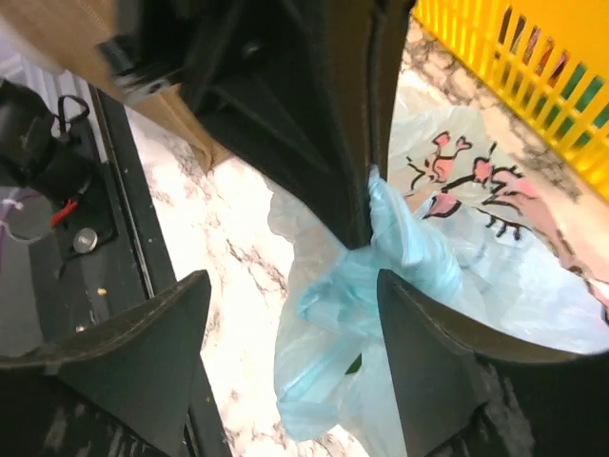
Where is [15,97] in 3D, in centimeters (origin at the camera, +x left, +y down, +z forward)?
(27.3, -12.4, 34.6)

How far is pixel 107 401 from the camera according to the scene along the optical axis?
0.244 ft

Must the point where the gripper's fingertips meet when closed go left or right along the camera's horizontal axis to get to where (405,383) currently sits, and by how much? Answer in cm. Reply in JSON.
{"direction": "right", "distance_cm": 3.5}

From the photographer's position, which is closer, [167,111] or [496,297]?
[496,297]

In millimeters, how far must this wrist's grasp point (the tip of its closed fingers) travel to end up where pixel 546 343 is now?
106

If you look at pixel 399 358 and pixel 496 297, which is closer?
pixel 399 358

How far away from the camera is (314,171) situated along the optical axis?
5.10 inches

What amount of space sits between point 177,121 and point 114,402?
0.337 m

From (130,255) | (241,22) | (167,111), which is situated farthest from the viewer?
(130,255)

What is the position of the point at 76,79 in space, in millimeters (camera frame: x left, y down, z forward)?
(331, -217, 531)

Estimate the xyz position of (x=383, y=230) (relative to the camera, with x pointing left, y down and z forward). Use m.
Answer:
(-0.025, 0.000, 0.126)

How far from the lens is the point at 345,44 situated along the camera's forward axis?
3.42 inches

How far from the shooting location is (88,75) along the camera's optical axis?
0.380 metres

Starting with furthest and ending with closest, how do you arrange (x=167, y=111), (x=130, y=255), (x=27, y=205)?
(x=27, y=205) > (x=130, y=255) > (x=167, y=111)

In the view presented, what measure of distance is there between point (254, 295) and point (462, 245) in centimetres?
24.5

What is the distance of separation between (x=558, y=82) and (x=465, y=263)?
21.8 cm

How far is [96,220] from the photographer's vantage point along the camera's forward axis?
0.434 m

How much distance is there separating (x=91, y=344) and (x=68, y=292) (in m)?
0.403

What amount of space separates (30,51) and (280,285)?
331mm

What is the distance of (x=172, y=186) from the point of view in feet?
1.426

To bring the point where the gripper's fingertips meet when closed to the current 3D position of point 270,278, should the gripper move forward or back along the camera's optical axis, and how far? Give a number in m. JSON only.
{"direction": "forward", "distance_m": 0.222}

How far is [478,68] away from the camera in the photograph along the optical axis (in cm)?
37.4

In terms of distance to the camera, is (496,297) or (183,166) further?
(183,166)

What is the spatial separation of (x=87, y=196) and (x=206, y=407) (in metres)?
0.287

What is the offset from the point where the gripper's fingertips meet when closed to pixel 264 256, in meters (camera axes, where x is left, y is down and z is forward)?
(0.038, 0.007, 0.231)

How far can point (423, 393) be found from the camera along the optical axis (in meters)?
0.093

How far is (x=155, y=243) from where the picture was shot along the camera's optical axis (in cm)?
41.6
